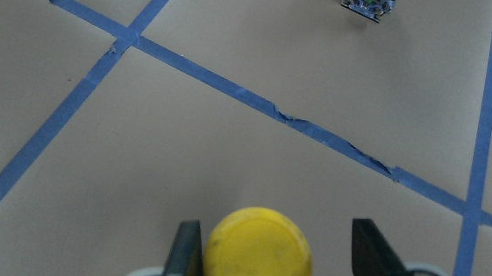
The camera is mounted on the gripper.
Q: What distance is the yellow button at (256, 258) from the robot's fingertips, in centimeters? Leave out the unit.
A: 2.3
